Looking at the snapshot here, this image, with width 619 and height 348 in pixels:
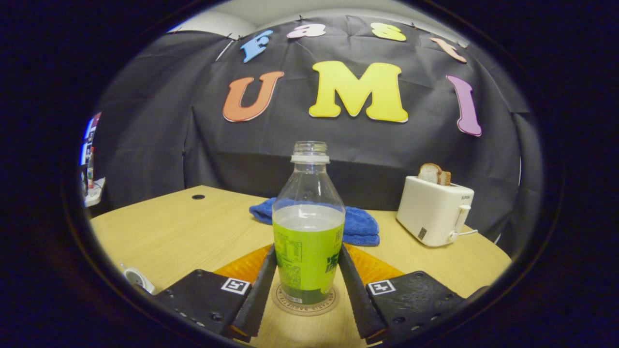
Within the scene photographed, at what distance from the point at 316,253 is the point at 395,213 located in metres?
0.487

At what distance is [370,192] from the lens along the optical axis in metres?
0.496

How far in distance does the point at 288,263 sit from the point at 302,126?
516 mm

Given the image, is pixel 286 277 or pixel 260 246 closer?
pixel 286 277

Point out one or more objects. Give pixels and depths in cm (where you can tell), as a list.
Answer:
- round coaster (305, 310)
- teapot (138, 279)
- clear water bottle (308, 232)
- white toaster (435, 210): 25.2 cm
- blue towel (360, 222): 35.5 cm

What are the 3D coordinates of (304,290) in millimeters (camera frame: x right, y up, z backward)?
(-6, -119, -108)

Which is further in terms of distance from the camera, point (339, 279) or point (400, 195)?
point (400, 195)

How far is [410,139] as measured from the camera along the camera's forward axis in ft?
1.380

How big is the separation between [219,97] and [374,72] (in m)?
0.804

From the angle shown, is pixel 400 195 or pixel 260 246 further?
pixel 400 195

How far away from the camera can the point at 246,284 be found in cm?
6.2

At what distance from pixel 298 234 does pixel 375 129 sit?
1.558 ft

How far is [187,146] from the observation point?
70.7 centimetres

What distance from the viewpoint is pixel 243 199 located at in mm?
550

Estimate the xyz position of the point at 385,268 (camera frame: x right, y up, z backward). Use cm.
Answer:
(5.3, -7.3, -8.3)

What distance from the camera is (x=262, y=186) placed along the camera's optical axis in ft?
2.013

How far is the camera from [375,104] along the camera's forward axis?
443 mm

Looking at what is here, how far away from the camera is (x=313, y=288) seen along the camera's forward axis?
0.109m
